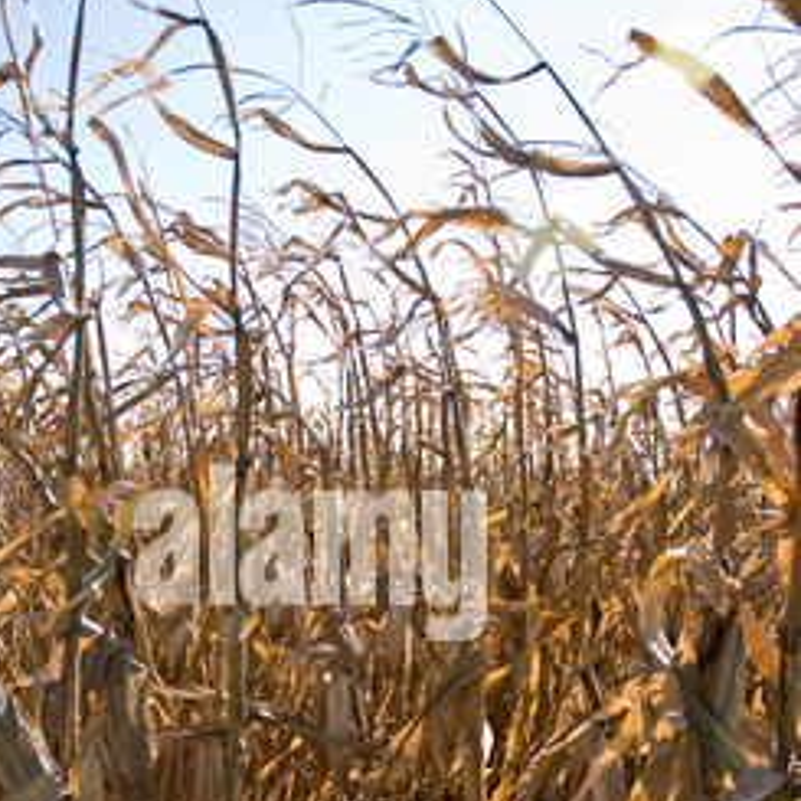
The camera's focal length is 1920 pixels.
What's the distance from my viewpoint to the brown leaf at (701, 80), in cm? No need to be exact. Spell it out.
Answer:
Two hundred seven centimetres.
